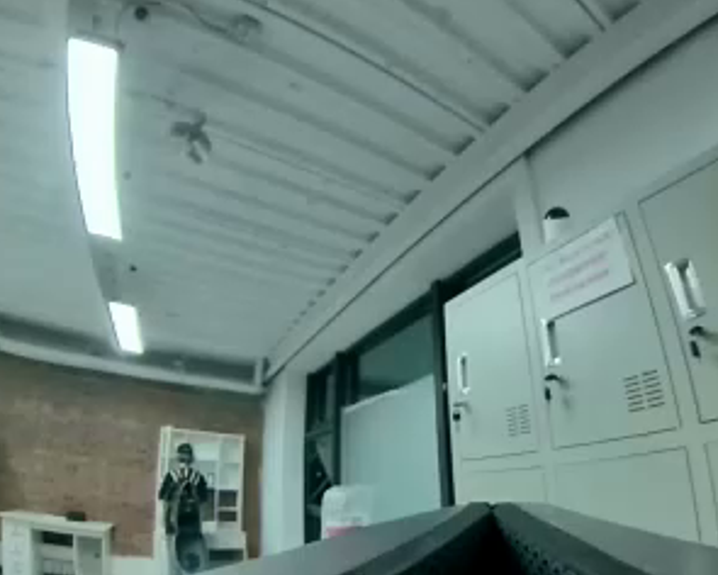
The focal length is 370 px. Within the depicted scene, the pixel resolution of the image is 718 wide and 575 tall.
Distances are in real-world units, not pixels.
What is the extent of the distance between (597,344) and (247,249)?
8.647ft

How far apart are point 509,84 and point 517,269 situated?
109.2cm

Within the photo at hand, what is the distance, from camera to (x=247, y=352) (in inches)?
194.90

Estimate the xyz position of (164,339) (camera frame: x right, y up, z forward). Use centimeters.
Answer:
(-249.7, -61.3, 472.6)

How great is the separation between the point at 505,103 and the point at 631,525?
67.40 inches

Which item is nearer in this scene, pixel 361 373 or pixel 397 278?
pixel 397 278

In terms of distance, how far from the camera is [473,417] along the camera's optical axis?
2.717 ft

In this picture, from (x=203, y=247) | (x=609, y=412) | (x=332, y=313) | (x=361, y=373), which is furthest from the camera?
(x=361, y=373)

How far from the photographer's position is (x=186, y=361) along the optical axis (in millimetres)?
5010

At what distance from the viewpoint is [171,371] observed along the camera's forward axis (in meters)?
4.847

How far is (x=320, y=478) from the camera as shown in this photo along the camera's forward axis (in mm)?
3850

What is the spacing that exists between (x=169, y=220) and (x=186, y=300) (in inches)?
51.25

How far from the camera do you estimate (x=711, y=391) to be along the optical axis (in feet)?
1.173

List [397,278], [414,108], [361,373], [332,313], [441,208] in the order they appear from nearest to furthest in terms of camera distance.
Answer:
[414,108] < [441,208] < [397,278] < [332,313] < [361,373]

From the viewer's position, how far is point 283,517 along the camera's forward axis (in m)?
3.828

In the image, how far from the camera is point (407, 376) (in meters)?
2.740

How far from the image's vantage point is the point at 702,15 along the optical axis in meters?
0.772

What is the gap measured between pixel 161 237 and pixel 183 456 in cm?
286.8

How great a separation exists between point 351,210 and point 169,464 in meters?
4.158

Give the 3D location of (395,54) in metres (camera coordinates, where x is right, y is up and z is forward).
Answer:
(0.102, 0.969, 1.440)

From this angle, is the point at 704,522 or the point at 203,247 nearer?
the point at 704,522

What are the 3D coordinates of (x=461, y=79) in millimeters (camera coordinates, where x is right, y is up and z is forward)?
(395, 923, 1481)
